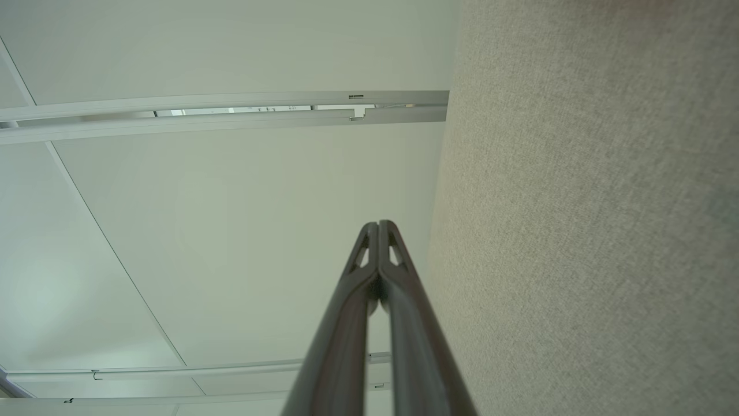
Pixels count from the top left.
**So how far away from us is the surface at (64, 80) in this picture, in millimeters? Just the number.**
592

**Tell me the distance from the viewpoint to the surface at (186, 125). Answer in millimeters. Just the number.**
657

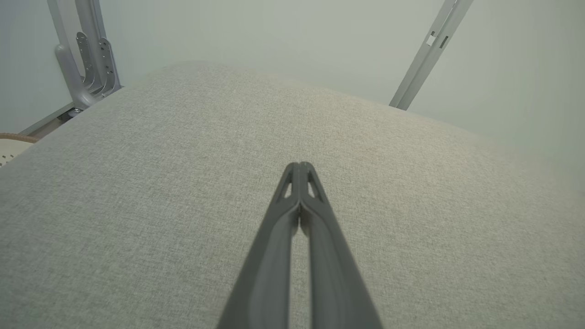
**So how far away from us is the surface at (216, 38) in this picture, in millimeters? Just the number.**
675

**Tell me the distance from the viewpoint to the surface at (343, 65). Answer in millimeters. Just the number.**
694

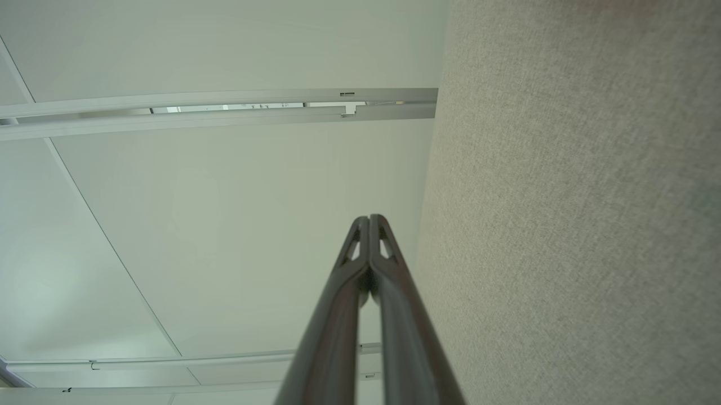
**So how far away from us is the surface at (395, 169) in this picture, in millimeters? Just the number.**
766

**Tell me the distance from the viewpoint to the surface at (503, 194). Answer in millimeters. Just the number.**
214

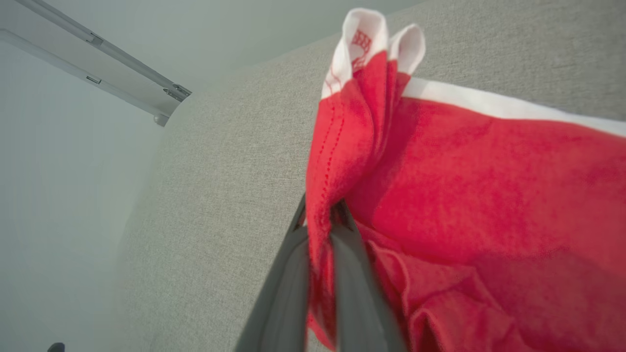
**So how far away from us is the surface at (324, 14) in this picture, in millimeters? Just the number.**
516

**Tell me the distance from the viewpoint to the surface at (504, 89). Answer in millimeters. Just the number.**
148

